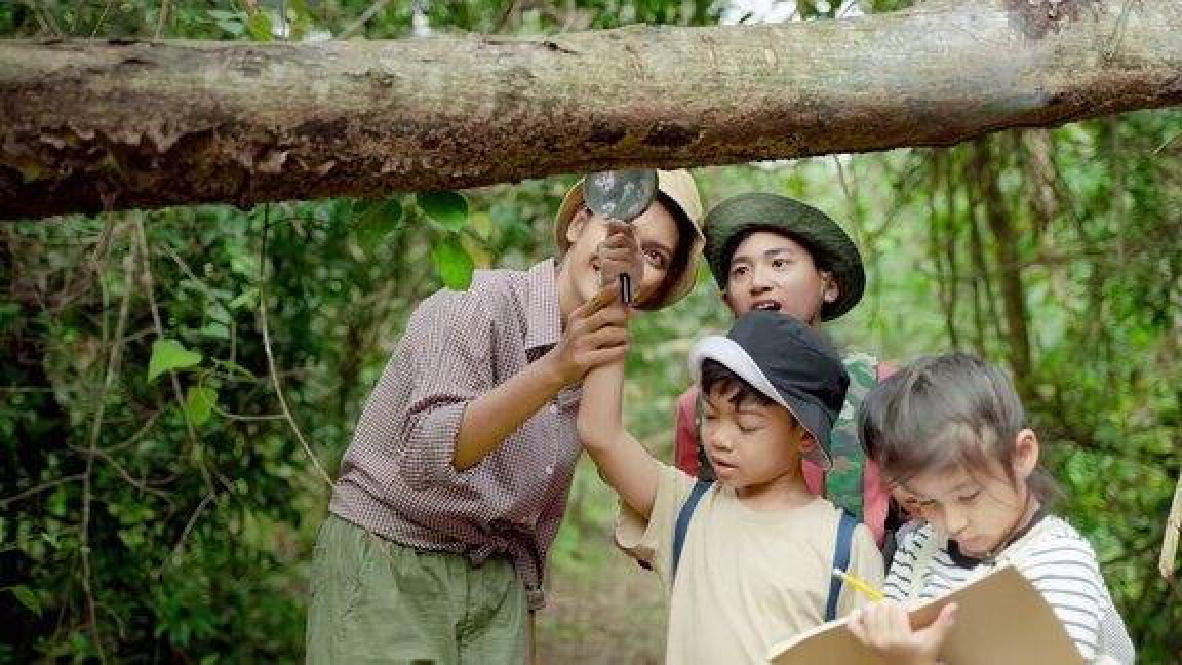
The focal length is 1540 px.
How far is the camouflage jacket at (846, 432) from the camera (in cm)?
280.3
